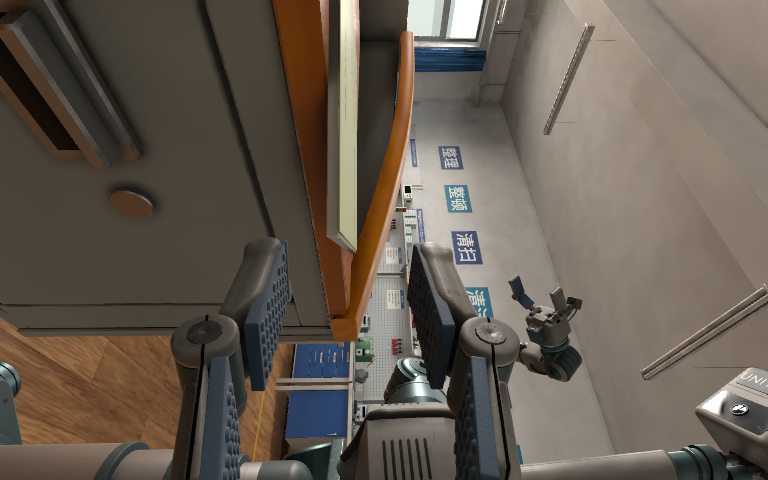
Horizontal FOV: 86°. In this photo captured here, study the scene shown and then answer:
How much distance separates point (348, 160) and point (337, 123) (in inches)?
2.38

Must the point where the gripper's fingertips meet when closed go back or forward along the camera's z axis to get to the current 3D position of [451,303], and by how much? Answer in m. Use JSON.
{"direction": "back", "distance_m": 0.022}

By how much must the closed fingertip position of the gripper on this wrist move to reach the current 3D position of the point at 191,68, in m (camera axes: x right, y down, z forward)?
(-0.072, -0.091, 0.043)

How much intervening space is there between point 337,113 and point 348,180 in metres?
0.063

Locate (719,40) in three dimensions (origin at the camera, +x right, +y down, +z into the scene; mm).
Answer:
(2679, -1593, 3278)

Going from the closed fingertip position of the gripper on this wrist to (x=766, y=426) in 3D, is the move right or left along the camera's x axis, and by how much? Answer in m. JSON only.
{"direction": "right", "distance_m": 0.572}

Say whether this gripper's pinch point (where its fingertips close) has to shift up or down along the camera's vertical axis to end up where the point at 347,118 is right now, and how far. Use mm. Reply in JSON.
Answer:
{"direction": "up", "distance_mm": 86}

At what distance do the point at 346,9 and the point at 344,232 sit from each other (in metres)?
0.123

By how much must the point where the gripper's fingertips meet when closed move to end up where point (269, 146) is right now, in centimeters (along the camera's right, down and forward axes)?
(-4.8, -6.6, 7.7)

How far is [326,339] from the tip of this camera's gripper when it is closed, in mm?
2899

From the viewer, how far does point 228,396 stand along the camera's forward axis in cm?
8.4

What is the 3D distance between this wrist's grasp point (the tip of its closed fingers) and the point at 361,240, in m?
0.267

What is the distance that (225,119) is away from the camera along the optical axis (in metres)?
0.198

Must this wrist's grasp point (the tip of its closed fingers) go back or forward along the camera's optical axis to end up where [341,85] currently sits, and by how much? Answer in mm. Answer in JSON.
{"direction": "forward", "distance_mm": 50}

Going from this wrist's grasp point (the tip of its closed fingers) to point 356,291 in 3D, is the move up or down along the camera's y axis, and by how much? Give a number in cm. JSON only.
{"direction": "down", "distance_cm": 2.8}

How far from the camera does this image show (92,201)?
0.241 meters

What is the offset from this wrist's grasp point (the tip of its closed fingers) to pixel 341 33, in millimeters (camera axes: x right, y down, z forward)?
(-8, -111, 51)

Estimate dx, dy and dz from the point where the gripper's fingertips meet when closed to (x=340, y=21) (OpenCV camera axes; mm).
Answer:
(-8, -114, 47)

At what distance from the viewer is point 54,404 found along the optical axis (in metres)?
1.320

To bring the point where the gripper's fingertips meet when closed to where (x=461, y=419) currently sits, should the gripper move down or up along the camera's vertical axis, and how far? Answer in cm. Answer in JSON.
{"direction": "down", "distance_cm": 2.6}
